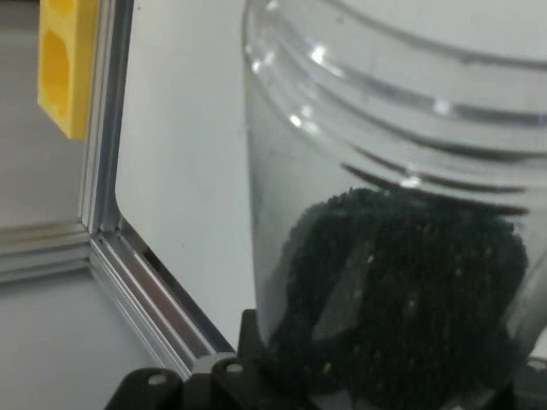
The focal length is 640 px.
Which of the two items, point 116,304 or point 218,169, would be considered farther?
point 116,304

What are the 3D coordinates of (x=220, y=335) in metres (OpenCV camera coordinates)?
(-0.067, 0.166, 0.804)

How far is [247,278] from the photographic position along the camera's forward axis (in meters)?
0.583

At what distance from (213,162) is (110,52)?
0.320m

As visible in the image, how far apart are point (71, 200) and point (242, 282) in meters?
0.618

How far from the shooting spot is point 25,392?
2.421ft

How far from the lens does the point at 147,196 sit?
2.337 feet

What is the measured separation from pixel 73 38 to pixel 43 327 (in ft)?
1.275

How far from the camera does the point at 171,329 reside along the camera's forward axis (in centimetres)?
80.0

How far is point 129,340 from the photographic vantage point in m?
0.841

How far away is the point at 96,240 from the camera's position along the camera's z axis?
3.062ft

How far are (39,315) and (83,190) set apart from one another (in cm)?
19.5

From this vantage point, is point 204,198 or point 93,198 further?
point 93,198

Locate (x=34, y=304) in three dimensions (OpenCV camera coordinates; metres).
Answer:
(-0.330, 0.137, 0.870)

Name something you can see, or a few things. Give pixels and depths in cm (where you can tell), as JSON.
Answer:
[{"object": "rail", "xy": [142, 277], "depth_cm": 88.1}, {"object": "jar", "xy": [409, 234]}]

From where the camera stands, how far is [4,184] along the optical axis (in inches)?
44.30

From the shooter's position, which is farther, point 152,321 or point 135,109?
point 152,321

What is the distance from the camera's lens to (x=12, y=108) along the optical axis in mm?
1395
